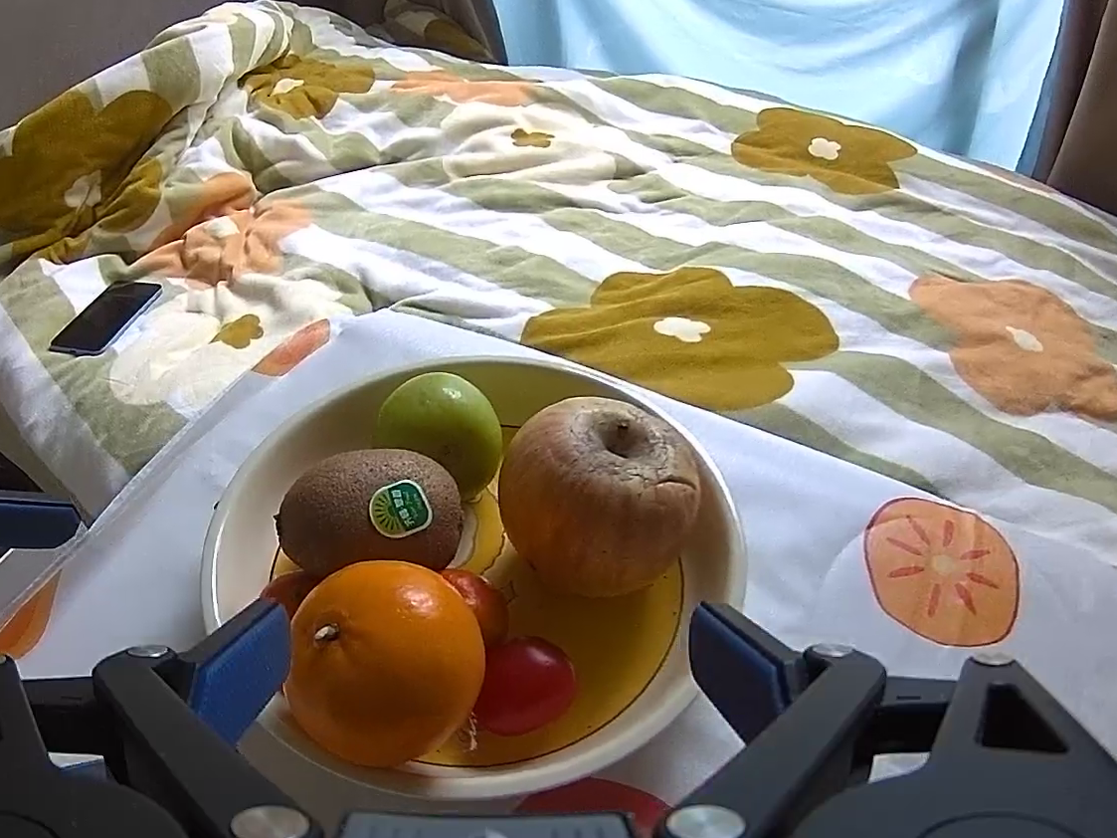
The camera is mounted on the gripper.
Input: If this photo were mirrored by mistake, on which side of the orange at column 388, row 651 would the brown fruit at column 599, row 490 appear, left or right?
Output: Left
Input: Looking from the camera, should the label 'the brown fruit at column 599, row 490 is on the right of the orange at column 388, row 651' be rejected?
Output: No
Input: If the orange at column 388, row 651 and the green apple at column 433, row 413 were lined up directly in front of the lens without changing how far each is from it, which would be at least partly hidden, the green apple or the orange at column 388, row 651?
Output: The green apple
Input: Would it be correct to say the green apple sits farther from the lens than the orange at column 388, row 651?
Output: Yes
